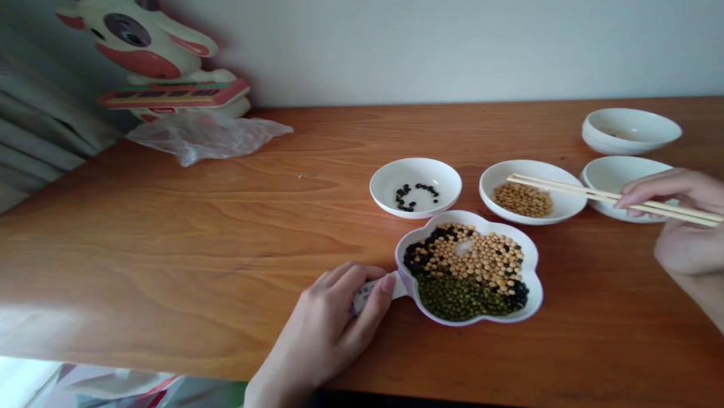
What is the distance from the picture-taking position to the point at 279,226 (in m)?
0.373

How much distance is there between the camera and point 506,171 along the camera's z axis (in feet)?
0.939

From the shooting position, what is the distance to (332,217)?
0.366 metres

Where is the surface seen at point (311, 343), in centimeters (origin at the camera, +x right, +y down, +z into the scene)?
(-3.6, 14.3, 22.7)

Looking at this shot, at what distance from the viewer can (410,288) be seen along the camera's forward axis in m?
0.246

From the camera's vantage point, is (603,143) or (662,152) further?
(662,152)

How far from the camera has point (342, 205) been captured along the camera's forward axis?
0.377m

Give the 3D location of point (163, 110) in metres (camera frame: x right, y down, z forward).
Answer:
(-0.396, -0.253, 0.533)

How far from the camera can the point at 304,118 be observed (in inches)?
21.83

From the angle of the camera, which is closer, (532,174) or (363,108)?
(532,174)

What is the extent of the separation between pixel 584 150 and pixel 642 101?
0.643 ft

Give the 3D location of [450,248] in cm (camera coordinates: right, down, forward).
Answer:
(10.5, 6.9, 29.2)

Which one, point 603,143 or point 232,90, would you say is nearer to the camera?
point 603,143

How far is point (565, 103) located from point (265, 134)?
0.624m

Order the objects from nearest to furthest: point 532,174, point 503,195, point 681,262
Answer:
point 681,262 < point 532,174 < point 503,195

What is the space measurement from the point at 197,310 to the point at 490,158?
1.532 feet

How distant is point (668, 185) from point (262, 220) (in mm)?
431

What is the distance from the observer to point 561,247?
10.84 inches

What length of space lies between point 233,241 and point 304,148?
24.1 cm

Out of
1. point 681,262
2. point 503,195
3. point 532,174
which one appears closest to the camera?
point 681,262

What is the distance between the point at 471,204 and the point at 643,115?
1.097ft

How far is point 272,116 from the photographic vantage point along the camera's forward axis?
582 mm

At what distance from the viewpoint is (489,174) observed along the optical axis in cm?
29.2
